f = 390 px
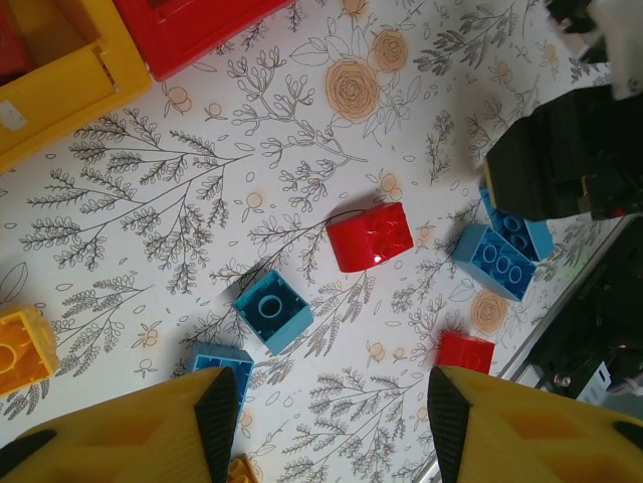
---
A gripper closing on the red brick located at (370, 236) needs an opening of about 3.4 cm.
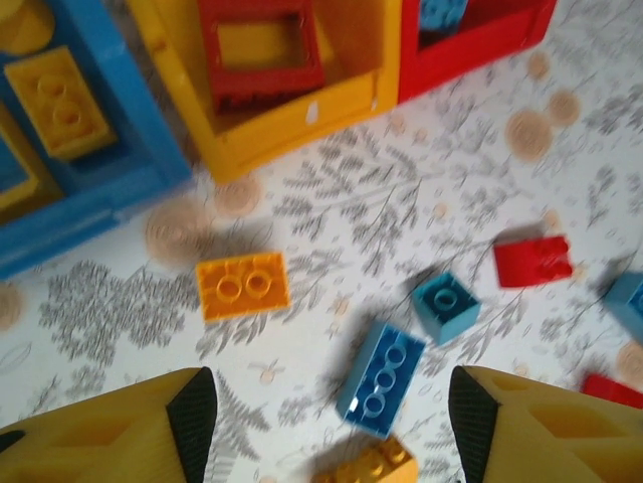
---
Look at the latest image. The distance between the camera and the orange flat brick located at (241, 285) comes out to 21.5 cm.
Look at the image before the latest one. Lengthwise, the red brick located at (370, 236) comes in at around 5.0 cm.
